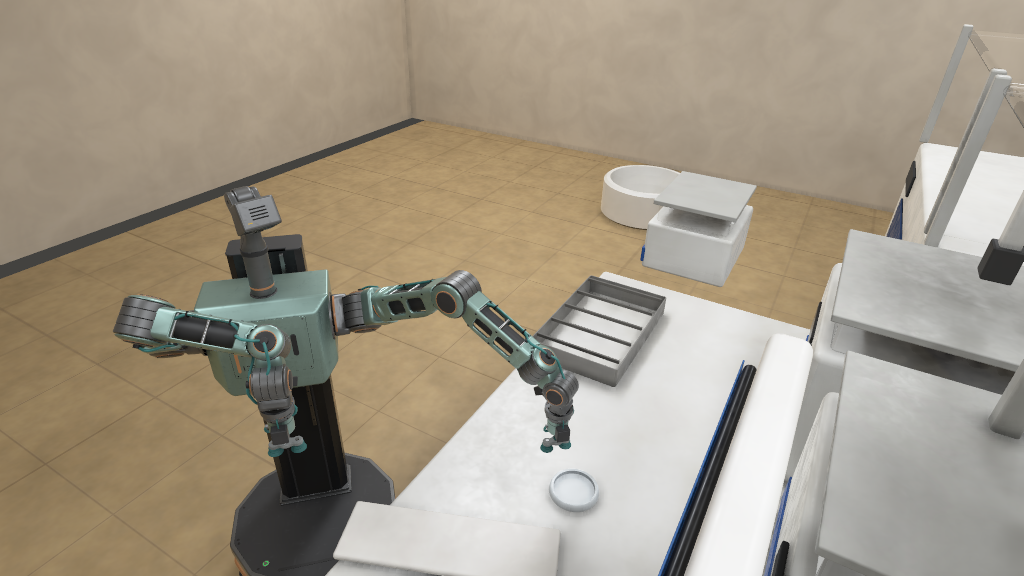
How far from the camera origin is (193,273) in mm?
3977

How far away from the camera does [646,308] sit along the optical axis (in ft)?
7.67

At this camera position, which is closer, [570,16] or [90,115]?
[90,115]

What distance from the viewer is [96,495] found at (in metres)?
2.43

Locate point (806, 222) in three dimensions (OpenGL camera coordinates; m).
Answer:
(2.442, 0.543, -4.923)

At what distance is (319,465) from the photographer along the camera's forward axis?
2073 mm

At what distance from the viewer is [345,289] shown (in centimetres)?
384.9

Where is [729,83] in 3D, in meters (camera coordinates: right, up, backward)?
(1.957, 1.840, -5.342)

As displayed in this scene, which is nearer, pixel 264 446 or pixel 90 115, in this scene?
pixel 264 446

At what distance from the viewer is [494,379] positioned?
311.7cm

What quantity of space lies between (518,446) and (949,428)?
1017mm

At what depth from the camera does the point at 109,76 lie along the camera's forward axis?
4268mm

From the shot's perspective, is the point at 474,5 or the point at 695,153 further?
the point at 474,5

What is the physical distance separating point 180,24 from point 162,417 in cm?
332.1

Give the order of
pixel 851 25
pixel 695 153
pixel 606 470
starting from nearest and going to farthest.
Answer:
pixel 606 470
pixel 851 25
pixel 695 153

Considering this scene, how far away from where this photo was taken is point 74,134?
4.18 metres

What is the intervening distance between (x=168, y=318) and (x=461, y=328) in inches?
92.93

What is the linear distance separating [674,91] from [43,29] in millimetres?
4907

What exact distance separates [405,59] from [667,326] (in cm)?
577.2

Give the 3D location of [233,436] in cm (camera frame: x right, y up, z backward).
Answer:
(-128.0, -68.3, -272.9)

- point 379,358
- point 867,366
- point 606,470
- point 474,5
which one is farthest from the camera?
point 474,5

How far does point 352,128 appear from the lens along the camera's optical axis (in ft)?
21.32

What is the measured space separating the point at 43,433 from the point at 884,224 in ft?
19.04
